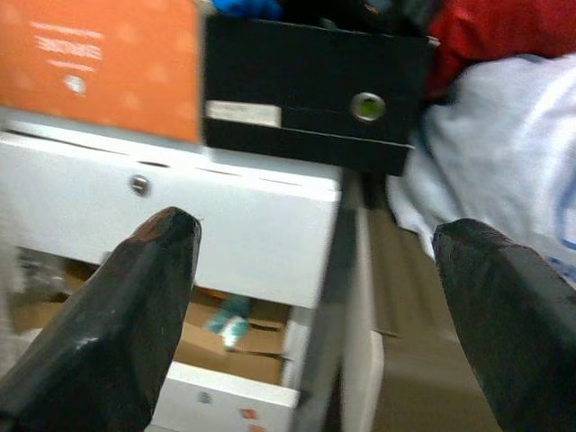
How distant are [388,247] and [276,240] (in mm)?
119

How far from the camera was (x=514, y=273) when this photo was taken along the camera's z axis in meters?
0.068

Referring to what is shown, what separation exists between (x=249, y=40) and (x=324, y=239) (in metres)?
0.208

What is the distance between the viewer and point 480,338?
78 mm

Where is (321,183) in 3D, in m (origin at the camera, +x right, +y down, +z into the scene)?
(0.036, -0.031, 0.384)

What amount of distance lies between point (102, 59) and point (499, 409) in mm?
413

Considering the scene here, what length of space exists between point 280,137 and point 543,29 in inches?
10.94

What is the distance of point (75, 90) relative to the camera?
15.07 inches

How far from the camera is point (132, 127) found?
1.283 feet

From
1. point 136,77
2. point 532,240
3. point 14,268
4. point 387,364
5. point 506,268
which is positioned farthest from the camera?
point 14,268

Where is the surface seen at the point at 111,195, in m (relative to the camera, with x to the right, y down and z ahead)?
(-0.198, -0.020, 0.413)

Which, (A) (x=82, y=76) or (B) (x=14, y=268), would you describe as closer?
(A) (x=82, y=76)

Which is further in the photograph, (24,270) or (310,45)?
(24,270)

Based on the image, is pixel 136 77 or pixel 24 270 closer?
pixel 136 77

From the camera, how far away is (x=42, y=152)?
0.401 m

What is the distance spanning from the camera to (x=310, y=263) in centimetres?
41.2

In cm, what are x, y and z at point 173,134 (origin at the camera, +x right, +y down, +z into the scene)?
(-12.0, -8.3, 38.6)

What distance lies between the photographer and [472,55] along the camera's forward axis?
0.406 meters

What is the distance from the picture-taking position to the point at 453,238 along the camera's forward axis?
9.0 cm

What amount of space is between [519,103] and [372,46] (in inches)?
6.08

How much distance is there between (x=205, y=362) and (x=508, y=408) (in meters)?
0.520

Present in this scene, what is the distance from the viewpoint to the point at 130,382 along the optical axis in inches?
2.40

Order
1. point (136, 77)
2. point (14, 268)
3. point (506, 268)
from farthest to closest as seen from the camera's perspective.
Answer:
point (14, 268) > point (136, 77) > point (506, 268)
